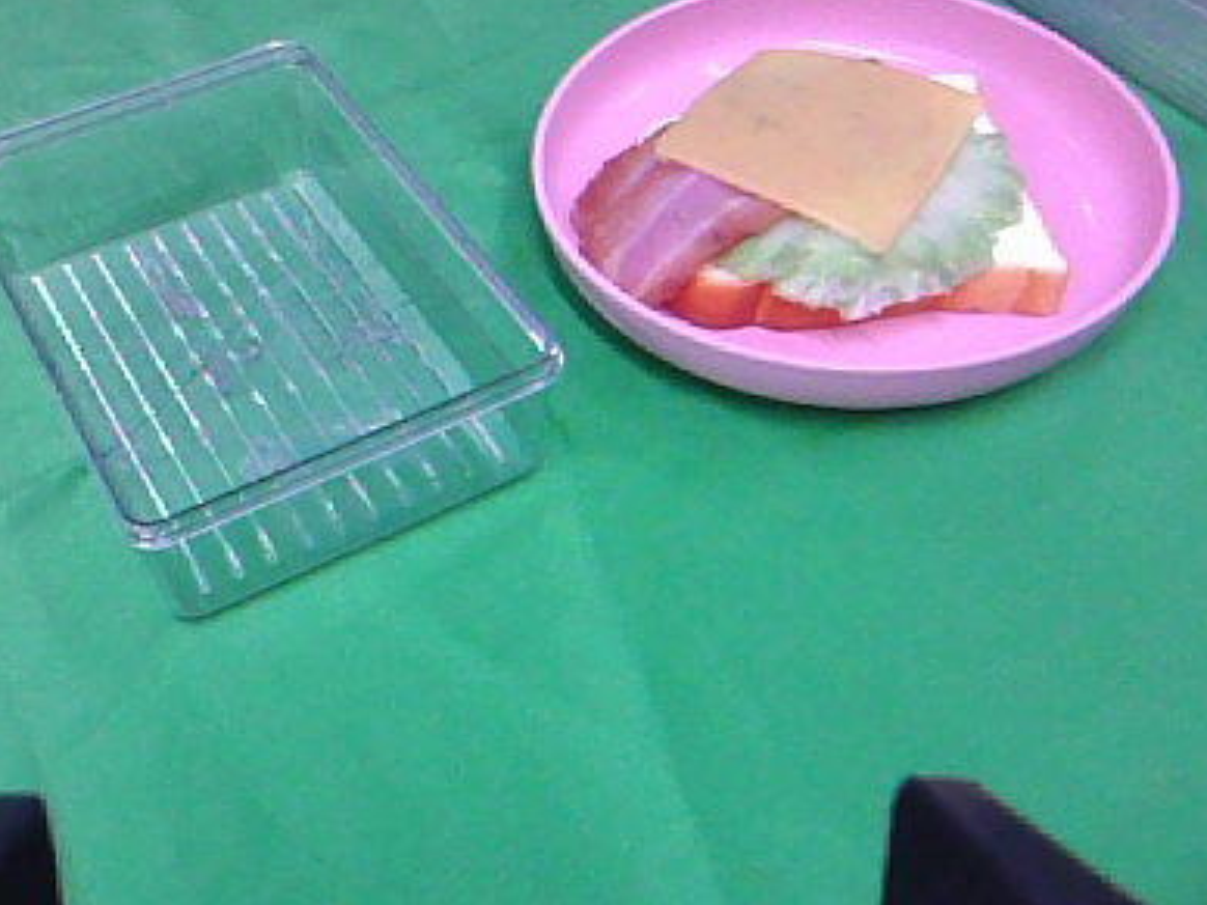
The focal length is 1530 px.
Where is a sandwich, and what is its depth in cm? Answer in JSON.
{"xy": [832, 188], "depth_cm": 50.3}
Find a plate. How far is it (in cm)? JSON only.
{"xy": [1096, 157], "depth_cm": 53.3}
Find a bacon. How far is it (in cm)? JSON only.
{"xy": [651, 219], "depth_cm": 50.4}
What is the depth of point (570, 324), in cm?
51.4
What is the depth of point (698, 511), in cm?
45.8
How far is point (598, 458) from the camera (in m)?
0.474
